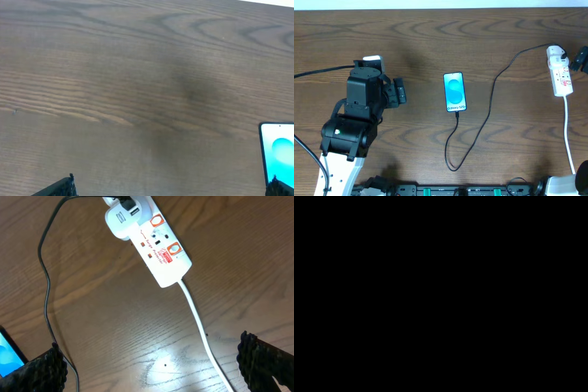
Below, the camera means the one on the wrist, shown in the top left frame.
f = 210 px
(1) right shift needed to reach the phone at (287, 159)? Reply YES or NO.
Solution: YES
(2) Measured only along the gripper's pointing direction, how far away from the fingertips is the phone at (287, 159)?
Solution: 22.5 cm
